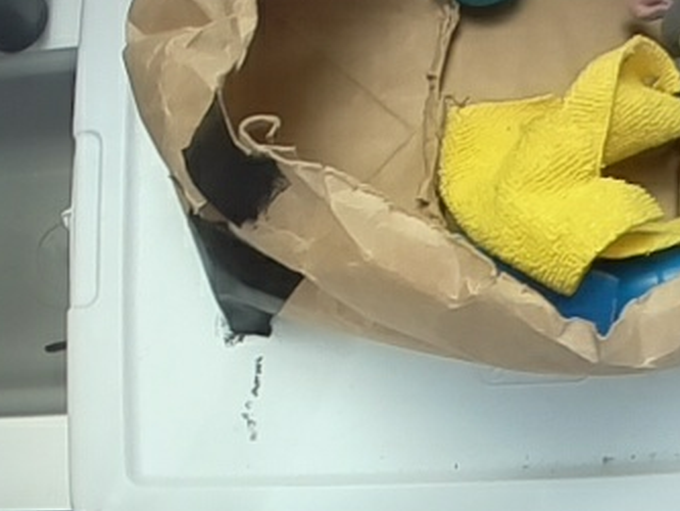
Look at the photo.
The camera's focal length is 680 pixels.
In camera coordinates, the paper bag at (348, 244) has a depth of 176 mm.
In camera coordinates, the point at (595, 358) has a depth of 163 mm.
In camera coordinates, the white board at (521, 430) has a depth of 267 mm.
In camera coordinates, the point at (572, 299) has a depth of 227 mm.
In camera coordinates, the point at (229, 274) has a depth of 247 mm.
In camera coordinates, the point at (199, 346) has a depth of 301 mm.
